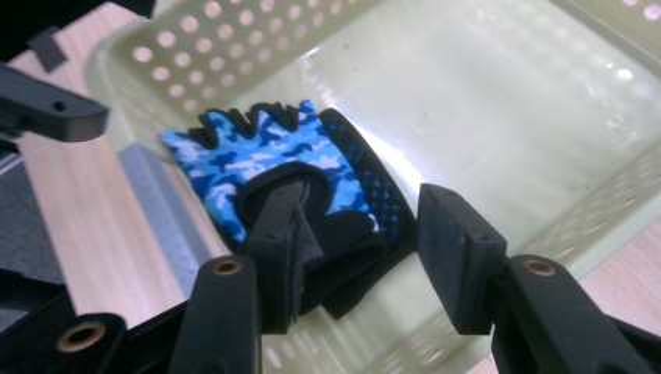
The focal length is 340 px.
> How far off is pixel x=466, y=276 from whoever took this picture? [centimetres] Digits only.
7.4
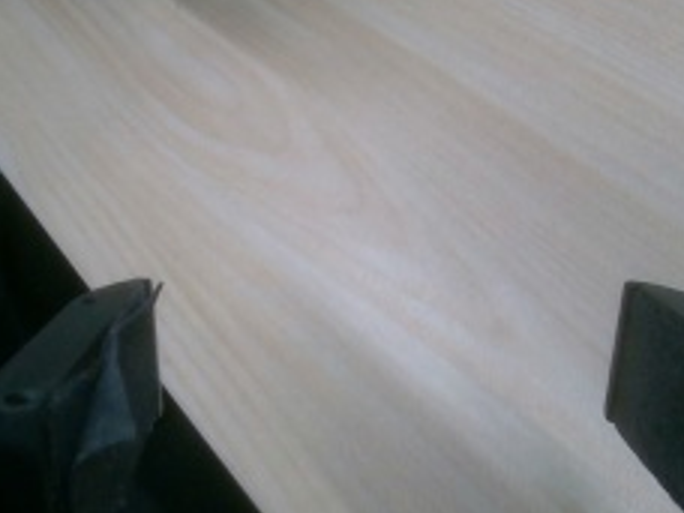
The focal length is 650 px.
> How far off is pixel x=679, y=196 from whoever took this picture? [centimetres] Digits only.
15.4
